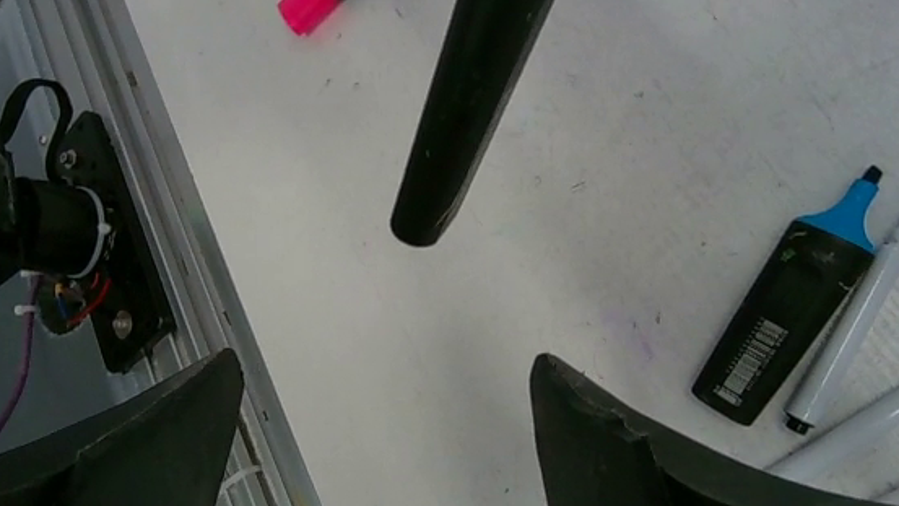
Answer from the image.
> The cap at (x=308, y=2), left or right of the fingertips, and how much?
0.054 meters to the left.
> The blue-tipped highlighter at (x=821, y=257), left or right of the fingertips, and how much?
0.146 meters to the right.
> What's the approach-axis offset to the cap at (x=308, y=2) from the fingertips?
0.272 meters.
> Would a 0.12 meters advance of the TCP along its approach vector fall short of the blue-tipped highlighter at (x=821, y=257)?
No.
